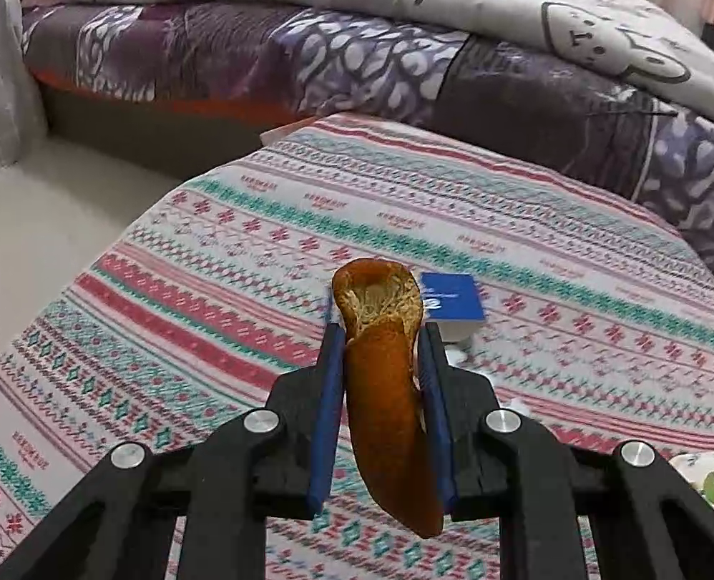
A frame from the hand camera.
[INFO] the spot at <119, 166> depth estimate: 90.0 cm
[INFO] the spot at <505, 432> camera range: 7.5 cm
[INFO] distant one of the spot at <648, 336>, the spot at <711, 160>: The spot at <711, 160>
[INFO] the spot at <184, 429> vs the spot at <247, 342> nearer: The spot at <184, 429>
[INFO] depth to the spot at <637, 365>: 28.0 cm
